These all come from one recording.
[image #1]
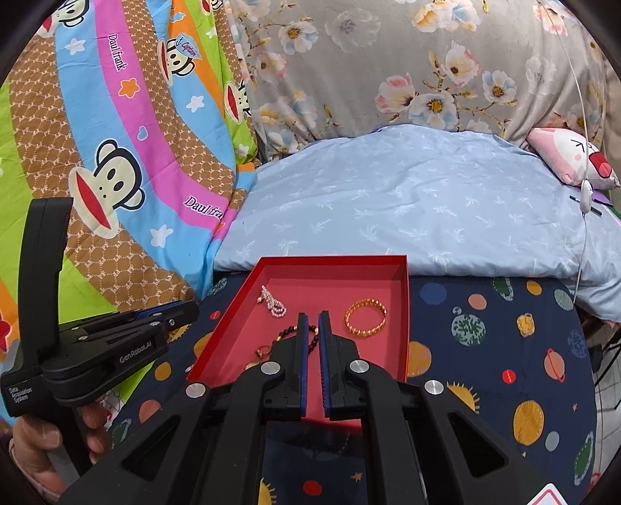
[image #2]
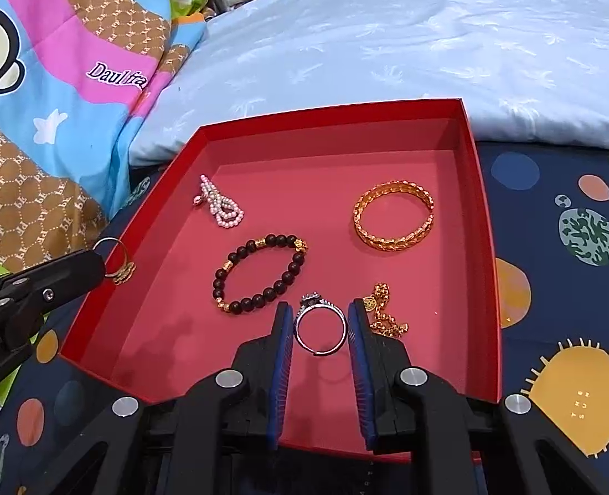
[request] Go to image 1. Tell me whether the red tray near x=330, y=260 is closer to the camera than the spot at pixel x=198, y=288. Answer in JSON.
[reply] {"value": true}
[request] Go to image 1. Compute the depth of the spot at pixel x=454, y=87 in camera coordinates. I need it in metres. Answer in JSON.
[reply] {"value_m": 0.648}
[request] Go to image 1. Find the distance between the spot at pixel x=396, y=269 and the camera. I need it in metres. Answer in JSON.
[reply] {"value_m": 0.348}
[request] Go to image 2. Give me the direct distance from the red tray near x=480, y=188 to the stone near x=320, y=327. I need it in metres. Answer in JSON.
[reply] {"value_m": 0.121}
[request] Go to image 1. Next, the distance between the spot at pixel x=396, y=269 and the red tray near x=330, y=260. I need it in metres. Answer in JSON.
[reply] {"value_m": 0.103}
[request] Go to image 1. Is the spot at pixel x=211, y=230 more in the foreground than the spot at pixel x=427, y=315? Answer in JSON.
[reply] {"value": false}
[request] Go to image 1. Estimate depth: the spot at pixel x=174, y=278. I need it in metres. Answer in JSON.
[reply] {"value_m": 0.432}
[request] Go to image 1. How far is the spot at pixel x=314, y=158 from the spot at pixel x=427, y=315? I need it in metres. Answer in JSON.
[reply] {"value_m": 0.754}
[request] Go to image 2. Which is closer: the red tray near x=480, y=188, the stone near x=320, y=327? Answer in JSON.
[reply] {"value": "red tray"}
